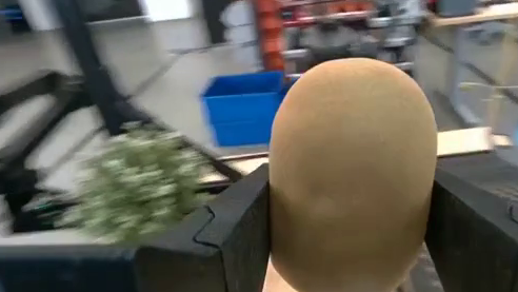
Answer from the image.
From the fingertips, the distance to the olive-brown oval fruit located at [353, 169] comes to 2.9 centimeters.
